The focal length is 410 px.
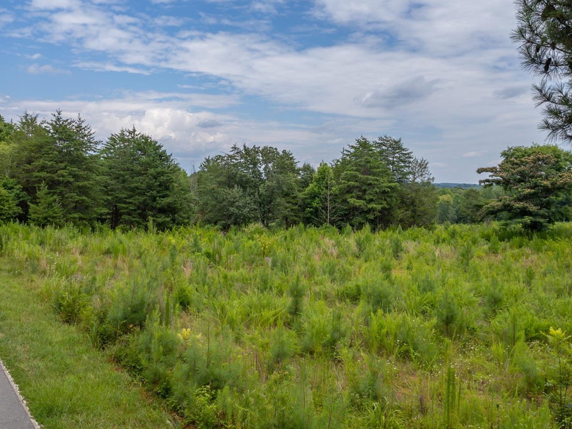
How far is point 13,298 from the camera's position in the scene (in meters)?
11.2

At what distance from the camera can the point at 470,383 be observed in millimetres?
6718

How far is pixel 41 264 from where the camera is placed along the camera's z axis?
46.8 feet

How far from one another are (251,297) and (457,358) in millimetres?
4843

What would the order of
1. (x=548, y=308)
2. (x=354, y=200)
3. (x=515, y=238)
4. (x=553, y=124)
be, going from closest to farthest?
(x=553, y=124) → (x=548, y=308) → (x=515, y=238) → (x=354, y=200)

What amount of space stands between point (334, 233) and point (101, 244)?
42.5 feet

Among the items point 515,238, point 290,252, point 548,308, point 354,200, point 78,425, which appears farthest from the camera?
point 354,200

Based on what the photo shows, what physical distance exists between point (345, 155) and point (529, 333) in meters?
45.1

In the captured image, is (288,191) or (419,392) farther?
(288,191)

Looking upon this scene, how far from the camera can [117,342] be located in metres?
8.25

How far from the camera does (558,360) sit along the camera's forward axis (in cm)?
689

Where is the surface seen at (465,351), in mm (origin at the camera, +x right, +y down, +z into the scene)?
(3336, 2563, 8072)

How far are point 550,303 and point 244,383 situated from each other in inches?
308

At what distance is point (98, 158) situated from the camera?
109 feet

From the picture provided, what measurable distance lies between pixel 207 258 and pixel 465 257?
32.4 ft

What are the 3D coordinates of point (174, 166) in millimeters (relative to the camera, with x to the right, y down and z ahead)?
(-10547, -4483, 37404)

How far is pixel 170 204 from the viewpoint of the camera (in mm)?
36017

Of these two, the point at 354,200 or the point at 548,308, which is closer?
the point at 548,308

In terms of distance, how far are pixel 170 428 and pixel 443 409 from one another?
3.77m

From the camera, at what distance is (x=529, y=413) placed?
5.08m

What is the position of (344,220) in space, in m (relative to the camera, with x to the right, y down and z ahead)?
(6.53, 0.69, 47.81)

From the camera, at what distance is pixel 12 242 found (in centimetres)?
1719

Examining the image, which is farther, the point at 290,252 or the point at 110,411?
the point at 290,252
